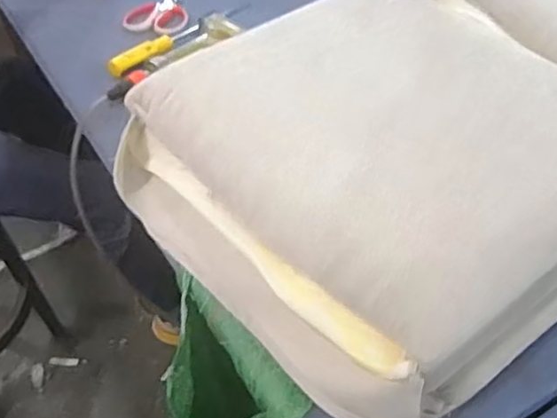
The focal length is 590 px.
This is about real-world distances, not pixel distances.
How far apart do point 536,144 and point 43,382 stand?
1.33m

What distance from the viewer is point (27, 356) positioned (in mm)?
1531

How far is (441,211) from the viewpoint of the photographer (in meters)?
0.47

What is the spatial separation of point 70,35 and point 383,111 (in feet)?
2.23

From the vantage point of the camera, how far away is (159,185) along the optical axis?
66.4 cm

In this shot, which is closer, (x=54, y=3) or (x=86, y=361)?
(x=54, y=3)

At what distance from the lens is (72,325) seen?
1576mm

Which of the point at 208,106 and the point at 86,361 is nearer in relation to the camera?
the point at 208,106

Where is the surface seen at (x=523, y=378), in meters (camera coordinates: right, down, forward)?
(0.245, 0.169, 0.537)

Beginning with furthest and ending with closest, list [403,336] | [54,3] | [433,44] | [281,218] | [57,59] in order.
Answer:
[54,3]
[57,59]
[433,44]
[281,218]
[403,336]

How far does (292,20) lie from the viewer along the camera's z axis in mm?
694

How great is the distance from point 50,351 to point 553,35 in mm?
1327

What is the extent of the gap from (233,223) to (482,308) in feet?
0.80

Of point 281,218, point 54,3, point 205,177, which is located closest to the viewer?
point 281,218

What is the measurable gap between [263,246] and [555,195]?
0.26m

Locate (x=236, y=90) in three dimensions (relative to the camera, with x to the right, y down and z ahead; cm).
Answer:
(-3.4, -11.0, 61.6)

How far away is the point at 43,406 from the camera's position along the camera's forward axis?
1438mm

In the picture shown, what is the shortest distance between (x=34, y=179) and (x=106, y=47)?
0.872 ft

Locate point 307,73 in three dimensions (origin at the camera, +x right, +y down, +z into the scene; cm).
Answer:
(3.5, -13.3, 63.0)

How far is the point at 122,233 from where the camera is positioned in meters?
1.18

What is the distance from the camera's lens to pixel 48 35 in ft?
3.60

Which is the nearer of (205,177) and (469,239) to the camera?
(469,239)

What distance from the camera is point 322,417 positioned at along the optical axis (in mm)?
525
